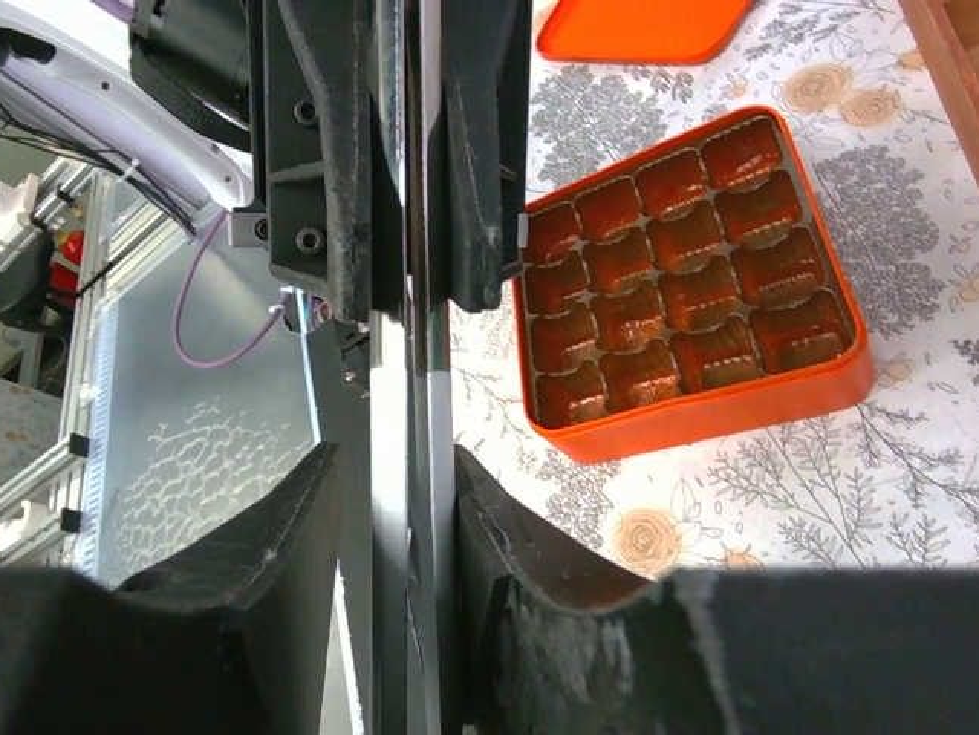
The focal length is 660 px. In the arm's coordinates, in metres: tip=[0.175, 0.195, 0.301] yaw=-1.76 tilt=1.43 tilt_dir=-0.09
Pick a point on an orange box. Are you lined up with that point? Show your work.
Orange box: at (751, 360)
Spot straight below the gripper: (718, 629)
Gap right in the picture ≈ 0.057 m
Gap up in the picture ≈ 0.132 m
Picture right, in the arm's axes = (cos(yaw), sin(yaw)) = (cos(-1.76), sin(-1.76)) = (-0.188, -0.982)
Picture up, in the arm's axes = (-sin(yaw), cos(yaw)) = (0.982, -0.188)
Move = gap right * picture right + gap up * picture up = 0.057 * (-0.188, -0.982) + 0.132 * (0.982, -0.188) = (0.119, -0.081) m
Goal = tip + move = (0.175, 0.195) + (0.119, -0.081) = (0.294, 0.114) m
Length of the move = sqrt(0.119^2 + (-0.081)^2) = 0.144 m
Lined up (within 0.02 m)? 0.144 >= 0.02, so no
